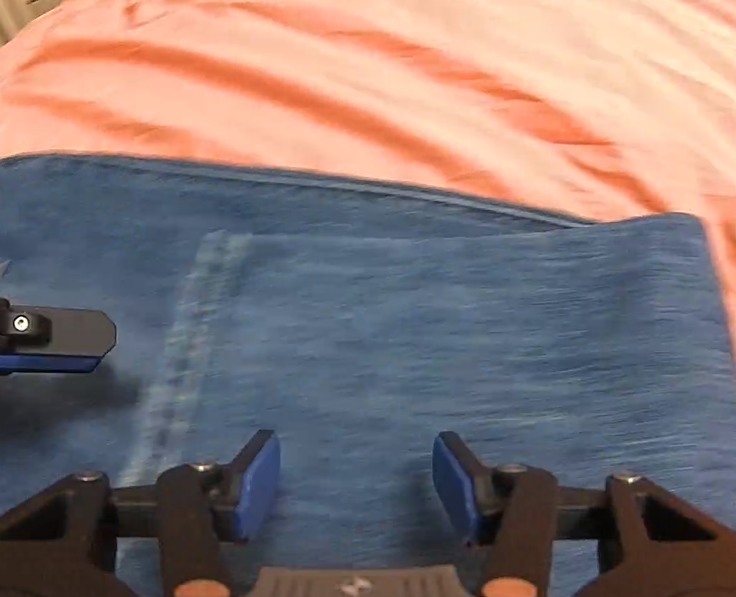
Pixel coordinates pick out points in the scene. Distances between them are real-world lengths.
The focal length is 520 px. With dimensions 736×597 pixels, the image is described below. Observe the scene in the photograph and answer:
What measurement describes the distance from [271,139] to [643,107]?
25.2 centimetres

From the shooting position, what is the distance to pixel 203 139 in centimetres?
32.8

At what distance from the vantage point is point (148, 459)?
0.196 meters

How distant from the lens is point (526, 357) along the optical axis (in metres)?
0.213

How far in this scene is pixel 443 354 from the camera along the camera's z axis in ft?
0.717

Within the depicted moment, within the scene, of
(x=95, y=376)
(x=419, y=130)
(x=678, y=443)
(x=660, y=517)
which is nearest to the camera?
(x=660, y=517)

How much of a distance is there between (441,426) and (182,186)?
0.698ft

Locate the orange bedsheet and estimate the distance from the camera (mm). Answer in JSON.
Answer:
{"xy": [435, 44], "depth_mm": 364}

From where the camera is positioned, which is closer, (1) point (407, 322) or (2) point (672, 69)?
(1) point (407, 322)

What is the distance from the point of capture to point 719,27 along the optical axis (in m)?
0.381

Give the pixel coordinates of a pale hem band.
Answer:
[183, 351]

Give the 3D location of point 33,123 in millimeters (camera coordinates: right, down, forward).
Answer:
(-300, -161, 378)

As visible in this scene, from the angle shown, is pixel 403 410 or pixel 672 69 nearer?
pixel 403 410

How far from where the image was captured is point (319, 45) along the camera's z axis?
0.383m

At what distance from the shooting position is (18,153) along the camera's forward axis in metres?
0.356

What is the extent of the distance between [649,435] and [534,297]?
0.082m

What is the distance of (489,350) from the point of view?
0.714 feet

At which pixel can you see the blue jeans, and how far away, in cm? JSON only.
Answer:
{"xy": [435, 337], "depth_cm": 22.4}

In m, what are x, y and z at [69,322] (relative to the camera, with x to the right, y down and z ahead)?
(-0.107, 0.008, 0.164)

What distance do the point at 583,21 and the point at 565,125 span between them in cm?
18.0
